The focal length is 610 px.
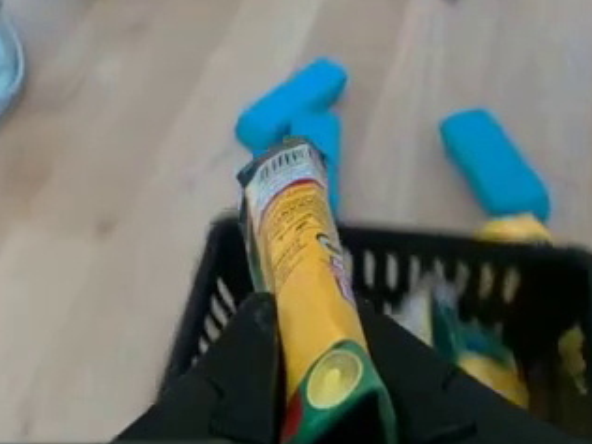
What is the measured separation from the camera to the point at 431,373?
0.246 feet

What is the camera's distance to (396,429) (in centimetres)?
6.7

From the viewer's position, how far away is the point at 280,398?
77mm

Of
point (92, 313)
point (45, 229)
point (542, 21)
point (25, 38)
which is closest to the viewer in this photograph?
point (92, 313)

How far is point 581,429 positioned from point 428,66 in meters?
0.201

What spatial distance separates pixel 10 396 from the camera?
0.224 meters

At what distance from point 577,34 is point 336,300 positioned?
28.7cm

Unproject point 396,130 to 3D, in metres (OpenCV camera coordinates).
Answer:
(0.046, -0.043, 0.290)

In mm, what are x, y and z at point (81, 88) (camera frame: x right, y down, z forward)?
(-121, -75, 329)

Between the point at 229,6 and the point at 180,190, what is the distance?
0.470 feet

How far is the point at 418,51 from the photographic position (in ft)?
1.056

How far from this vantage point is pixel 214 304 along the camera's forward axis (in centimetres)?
18.9

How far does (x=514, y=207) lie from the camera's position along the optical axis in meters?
0.244

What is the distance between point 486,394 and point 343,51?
0.919ft

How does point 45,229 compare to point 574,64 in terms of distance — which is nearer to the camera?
point 45,229

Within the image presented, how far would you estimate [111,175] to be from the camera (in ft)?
0.946

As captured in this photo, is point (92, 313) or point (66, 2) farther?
point (66, 2)

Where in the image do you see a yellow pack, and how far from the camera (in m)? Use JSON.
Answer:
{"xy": [306, 287], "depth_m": 0.093}
